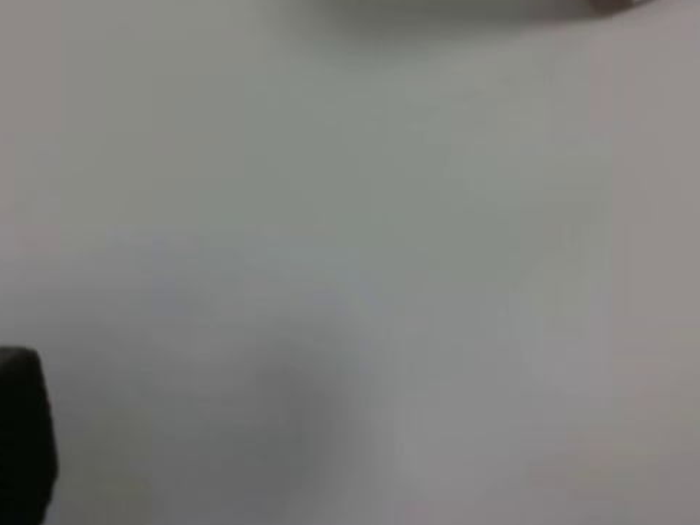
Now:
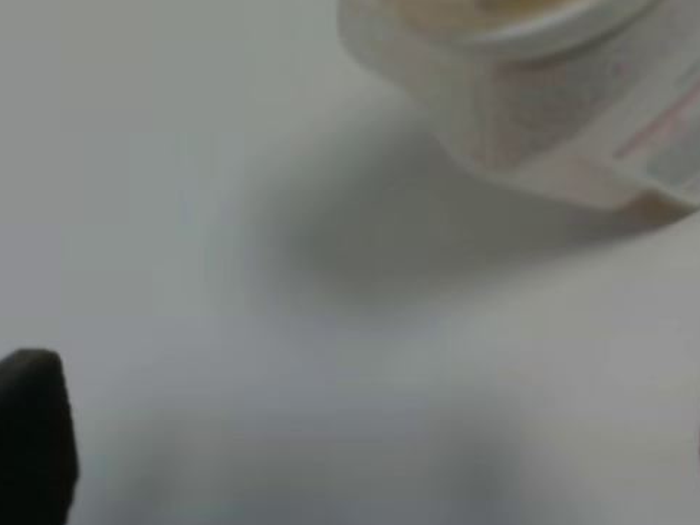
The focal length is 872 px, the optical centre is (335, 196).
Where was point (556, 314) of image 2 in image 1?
[566, 59]
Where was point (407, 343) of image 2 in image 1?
[450, 58]
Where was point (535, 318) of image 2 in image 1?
[549, 59]
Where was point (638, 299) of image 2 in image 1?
[626, 60]
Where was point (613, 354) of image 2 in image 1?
[596, 92]
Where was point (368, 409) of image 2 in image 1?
[407, 97]
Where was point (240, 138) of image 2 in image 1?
out of view
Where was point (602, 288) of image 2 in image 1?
[604, 48]
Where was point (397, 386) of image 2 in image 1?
[433, 85]
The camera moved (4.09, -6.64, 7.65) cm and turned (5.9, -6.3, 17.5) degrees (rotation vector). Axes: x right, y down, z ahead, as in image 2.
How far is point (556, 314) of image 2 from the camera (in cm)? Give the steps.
In image 1: (566, 59)
Lens distortion: small
Corrected for the turn = (566, 59) rotated by (-5.9, 6.3, -17.5) degrees = (626, 67)
Shift in y = 67 - 314 = -247 px
Pixels from centre = 67 - 196 = -129 px
Depth = (focal length * move down - pixels from centre * move ahead) / shift = (872 * (-6.64) - (-129) * 7.65) / (-247) = (-5790.08 - (-986.85)) / (-247) = -4803.23 / (-247) = 19.4 cm
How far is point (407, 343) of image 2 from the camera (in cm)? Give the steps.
In image 1: (450, 58)
Lens distortion: small
Corrected for the turn = (450, 58) rotated by (-5.9, 6.3, -17.5) degrees = (512, 103)
Shift in y = 103 - 343 = -240 px
Pixels from centre = 103 - 196 = -93 px
Depth = (focal length * move down - pixels from centre * move ahead) / shift = (872 * (-6.64) - (-93) * 7.65) / (-240) = (-5790.08 - (-711.45)) / (-240) = -5078.63 / (-240) = 21.2 cm
